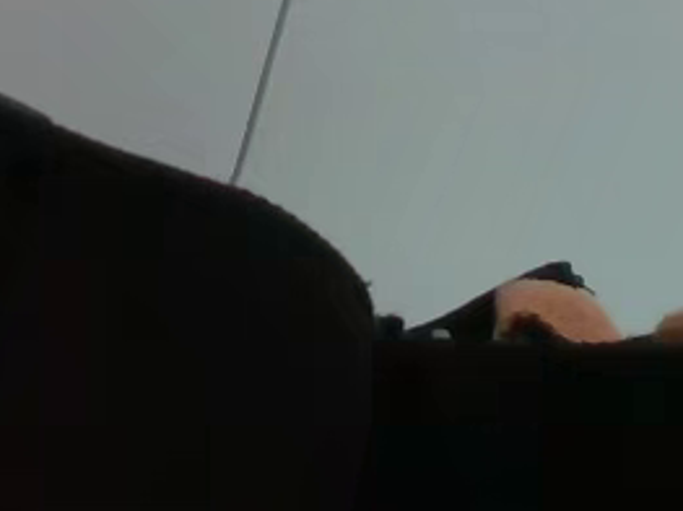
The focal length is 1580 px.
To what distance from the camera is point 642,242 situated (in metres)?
0.763

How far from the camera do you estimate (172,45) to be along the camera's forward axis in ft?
1.638

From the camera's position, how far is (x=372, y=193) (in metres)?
0.593

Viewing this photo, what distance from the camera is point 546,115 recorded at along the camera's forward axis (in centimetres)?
66.7

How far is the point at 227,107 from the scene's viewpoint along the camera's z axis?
52.4 centimetres

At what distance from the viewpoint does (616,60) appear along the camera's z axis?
2.288 feet
